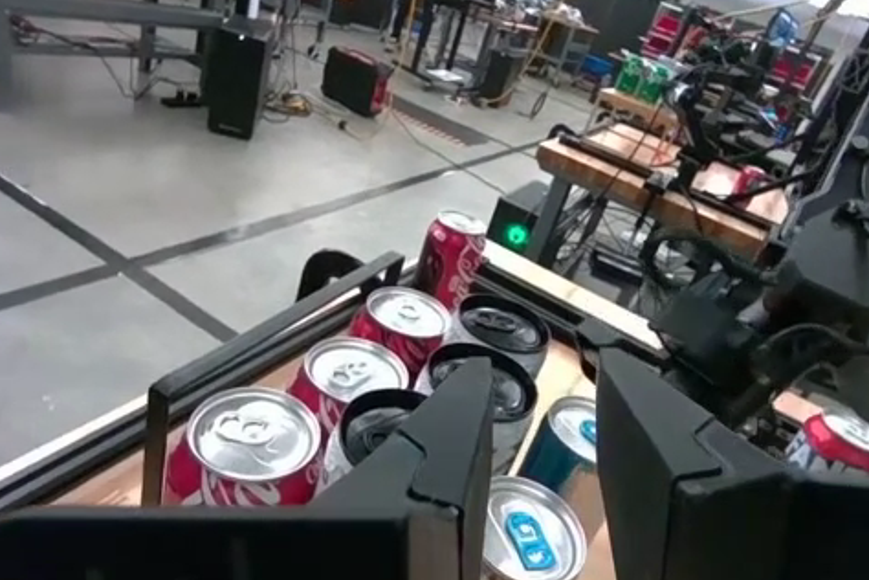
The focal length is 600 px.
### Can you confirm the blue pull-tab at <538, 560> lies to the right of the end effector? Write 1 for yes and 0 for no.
1

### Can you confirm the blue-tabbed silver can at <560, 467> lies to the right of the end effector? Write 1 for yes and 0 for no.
1

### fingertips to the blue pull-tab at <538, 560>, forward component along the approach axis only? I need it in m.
0.080

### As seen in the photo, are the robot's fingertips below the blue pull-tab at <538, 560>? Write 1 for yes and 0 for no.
0

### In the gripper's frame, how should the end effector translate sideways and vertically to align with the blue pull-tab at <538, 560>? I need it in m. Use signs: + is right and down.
(0.015, 0.122)

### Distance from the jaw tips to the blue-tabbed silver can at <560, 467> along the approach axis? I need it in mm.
149

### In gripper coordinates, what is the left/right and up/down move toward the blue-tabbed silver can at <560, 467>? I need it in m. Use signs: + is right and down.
(0.033, 0.132)

